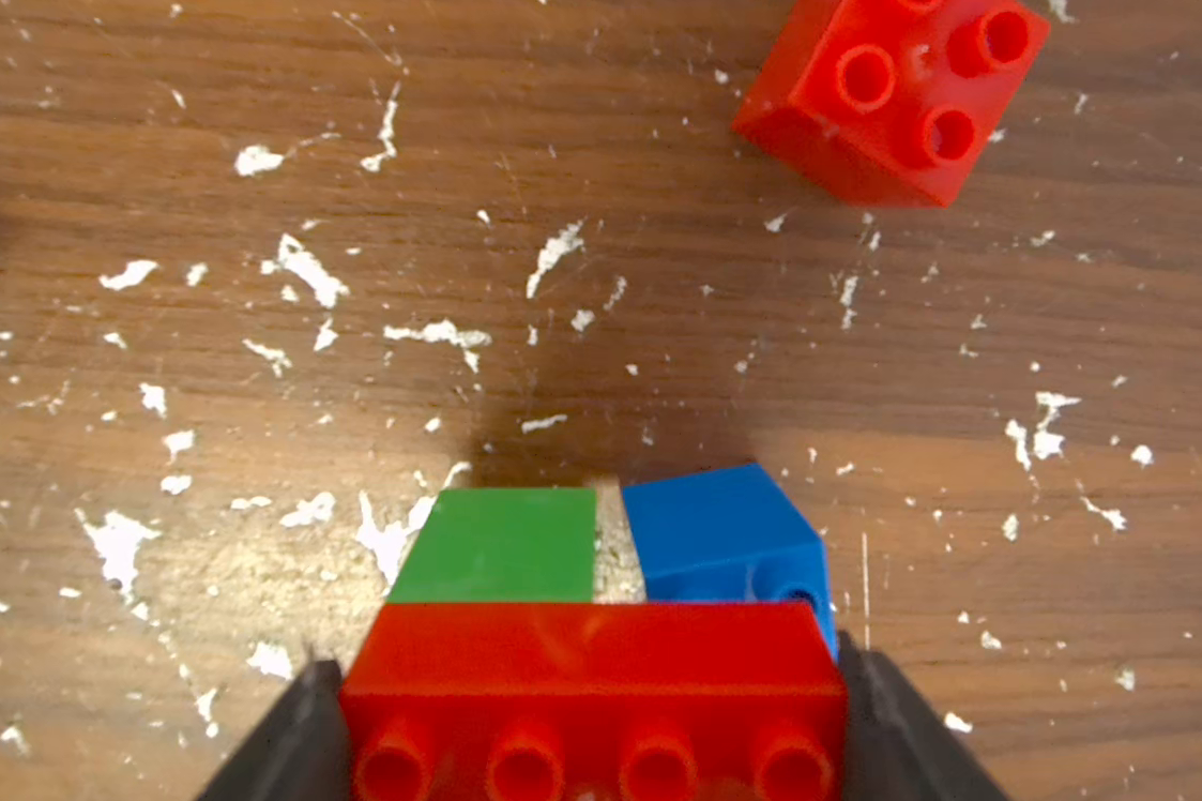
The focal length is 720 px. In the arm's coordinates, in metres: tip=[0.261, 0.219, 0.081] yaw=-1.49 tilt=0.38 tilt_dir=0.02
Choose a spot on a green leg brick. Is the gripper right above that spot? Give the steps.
Green leg brick: at (507, 545)
Going straight down, the gripper lands at: (577, 706)
Error right in the image ≈ -0.011 m
Error up in the image ≈ 0.009 m
Image right, in the arm's axes = (cos(yaw), sin(yaw)) = (cos(-1.49), sin(-1.49)) = (0.081, -0.997)
Image up, in the arm's axes = (-sin(yaw), cos(yaw)) = (0.997, 0.081)
Move = error right × image right + error up × image up = -0.011 × (0.081, -0.997) + 0.009 × (0.997, 0.081) = (0.008, 0.012) m
New position = tip + move = (0.261, 0.219) + (0.008, 0.012) = (0.269, 0.231) m
Length of the move = √(0.008² + 0.012²) = 0.014 m
Lined up (within 0.02 m)? 0.014 < 0.02, so yes
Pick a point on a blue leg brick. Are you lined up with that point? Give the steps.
Blue leg brick: at (721, 537)
Going straight down, the gripper lands at: (577, 706)
Error right in the image ≈ 0.027 m
Error up in the image ≈ 0.008 m
Image right, in the arm's axes = (cos(yaw), sin(yaw)) = (cos(-1.49), sin(-1.49)) = (0.081, -0.997)
Image up, in the arm's axes = (-sin(yaw), cos(yaw)) = (0.997, 0.081)
Move = error right × image right + error up × image up = 0.027 × (0.081, -0.997) + 0.008 × (0.997, 0.081) = (0.010, -0.026) m
New position = tip + move = (0.261, 0.219) + (0.010, -0.026) = (0.271, 0.193) m
Length of the move = √(0.010² + (-0.026)²) = 0.028 m
Lined up (within 0.02 m)? 0.028 ≥ 0.02, so no
